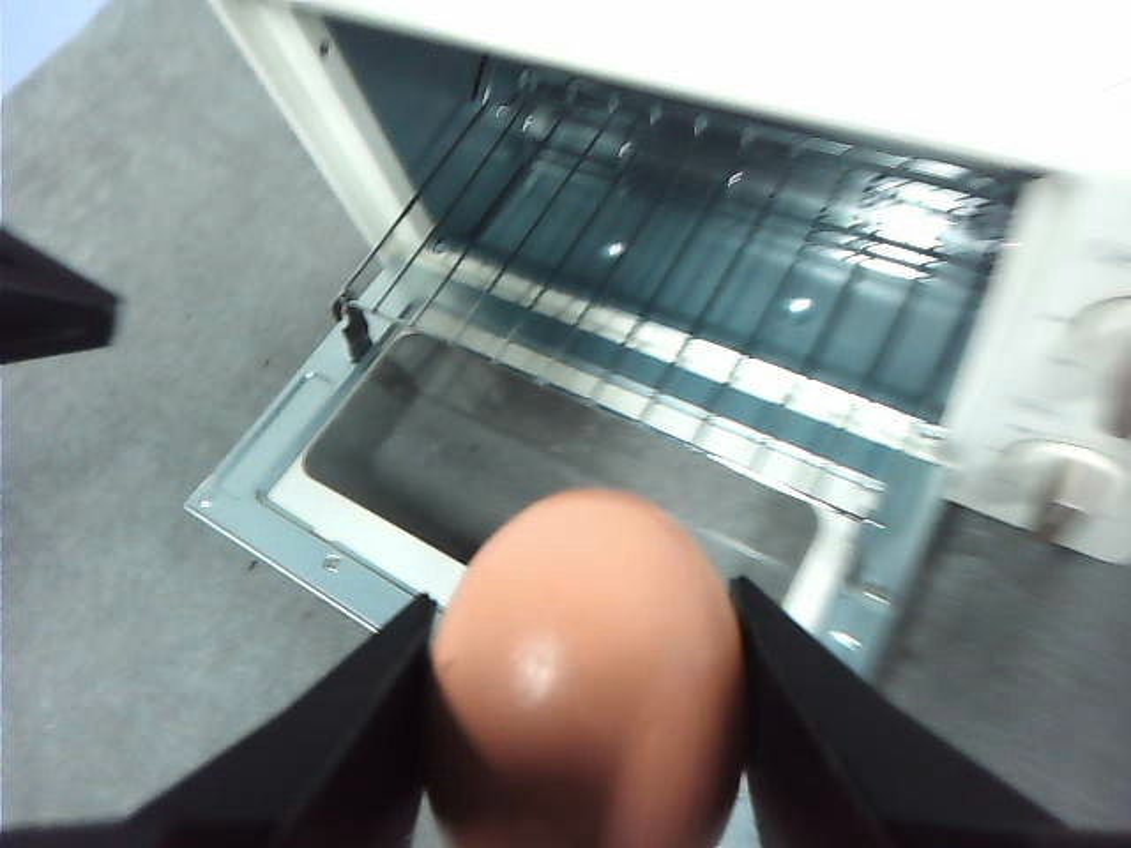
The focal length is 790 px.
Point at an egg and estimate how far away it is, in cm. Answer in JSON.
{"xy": [587, 707], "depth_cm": 8.7}
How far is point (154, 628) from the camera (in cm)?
39.0
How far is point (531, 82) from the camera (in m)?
0.409
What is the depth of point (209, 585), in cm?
39.5
